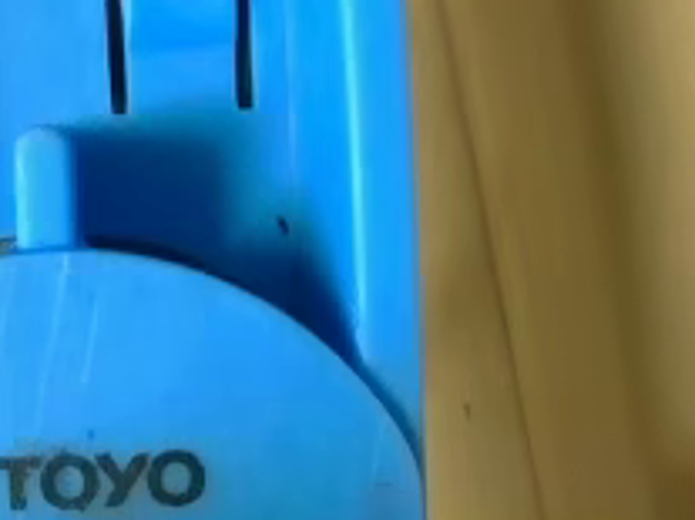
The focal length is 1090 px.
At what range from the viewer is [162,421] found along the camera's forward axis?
0.242 ft

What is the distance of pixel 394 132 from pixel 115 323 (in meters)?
0.024

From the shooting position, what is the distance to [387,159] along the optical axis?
0.081m

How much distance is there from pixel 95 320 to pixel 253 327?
0.011 m

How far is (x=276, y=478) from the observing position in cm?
7.6

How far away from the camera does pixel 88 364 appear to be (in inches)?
2.85

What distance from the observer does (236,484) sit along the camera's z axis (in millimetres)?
75

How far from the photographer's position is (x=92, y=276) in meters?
0.072

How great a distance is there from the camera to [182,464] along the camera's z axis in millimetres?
74

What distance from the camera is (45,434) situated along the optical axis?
0.072 metres

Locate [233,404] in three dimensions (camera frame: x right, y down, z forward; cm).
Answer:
(-0.8, 1.0, 7.5)

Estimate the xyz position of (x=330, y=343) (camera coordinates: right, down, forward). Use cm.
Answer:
(-0.2, 0.6, 8.5)

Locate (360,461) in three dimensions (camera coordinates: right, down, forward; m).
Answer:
(0.001, 0.014, 0.078)

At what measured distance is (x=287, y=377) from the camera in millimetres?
76

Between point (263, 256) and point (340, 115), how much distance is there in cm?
1.4
